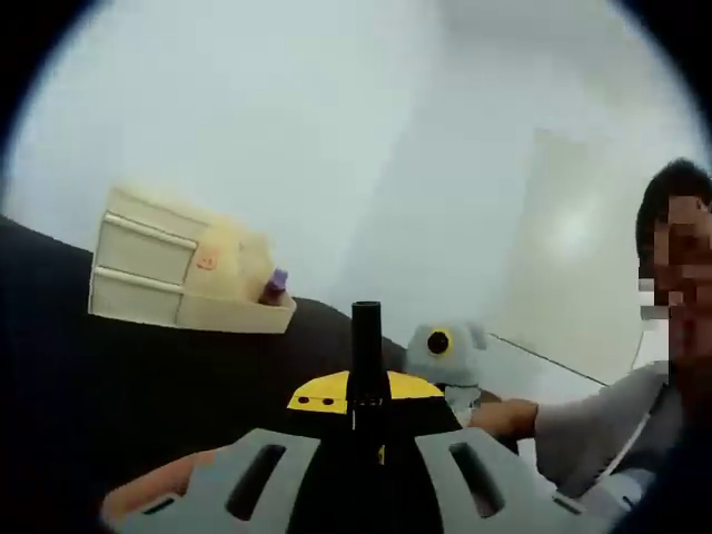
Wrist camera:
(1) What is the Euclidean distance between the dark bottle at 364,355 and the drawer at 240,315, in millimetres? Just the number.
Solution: 282
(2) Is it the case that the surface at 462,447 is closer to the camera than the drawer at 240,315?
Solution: yes
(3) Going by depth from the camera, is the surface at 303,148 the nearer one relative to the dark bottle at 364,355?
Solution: no
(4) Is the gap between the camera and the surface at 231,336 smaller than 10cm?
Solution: no
